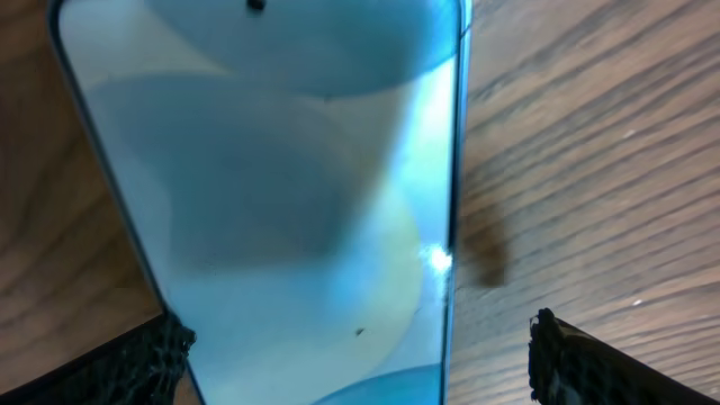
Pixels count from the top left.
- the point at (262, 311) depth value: 9.2 centimetres.
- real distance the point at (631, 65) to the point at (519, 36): 2.8 centimetres.
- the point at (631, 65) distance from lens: 8.0 centimetres.
